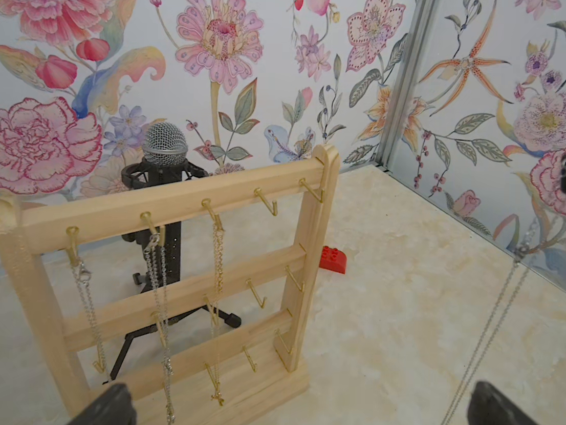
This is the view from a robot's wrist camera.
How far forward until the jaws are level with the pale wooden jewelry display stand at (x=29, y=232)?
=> 4.0 inches
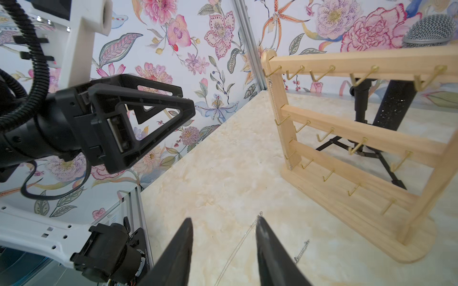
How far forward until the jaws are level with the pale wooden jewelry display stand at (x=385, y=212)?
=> 5.1 inches
